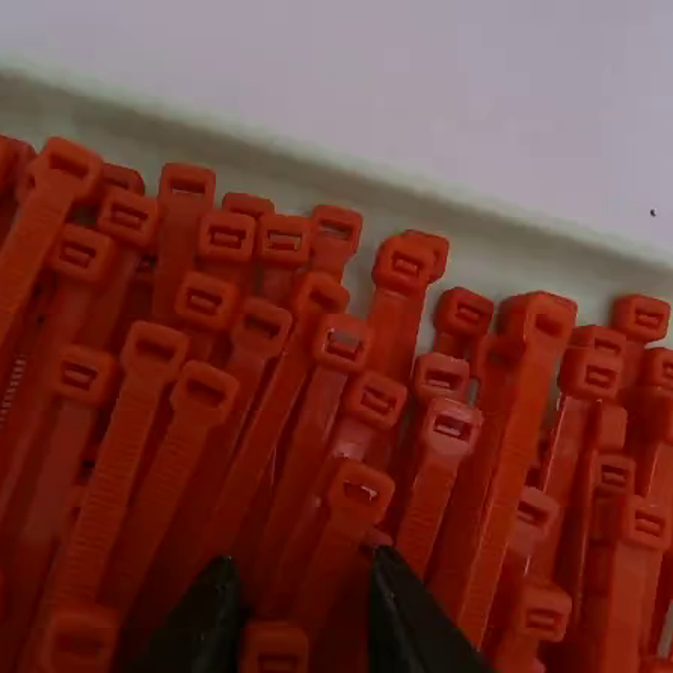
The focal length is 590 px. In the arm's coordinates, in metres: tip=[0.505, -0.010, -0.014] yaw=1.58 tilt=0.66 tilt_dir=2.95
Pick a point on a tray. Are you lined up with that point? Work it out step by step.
Tray: at (507, 252)
Spot straight below the gripper: (304, 581)
Gap right in the image ≈ 0.039 m
Gap up in the image ≈ 0.059 m
Image right, in the arm's axes = (cos(yaw), sin(yaw)) = (cos(1.58), sin(1.58)) = (-0.009, 1.000)
Image up, in the arm's axes = (-sin(yaw), cos(yaw)) = (-1.000, -0.009)
Move = gap right × image right + gap up × image up = 0.039 × (-0.009, 1.000) + 0.059 × (-1.000, -0.009) = (-0.059, 0.038) m
New position = tip + move = (0.505, -0.010) + (-0.059, 0.038) = (0.446, 0.028) m
Distance to move = √((-0.059)² + 0.038²) = 0.070 m
Lined up (within 0.02 m)? 0.070 ≥ 0.02, so no
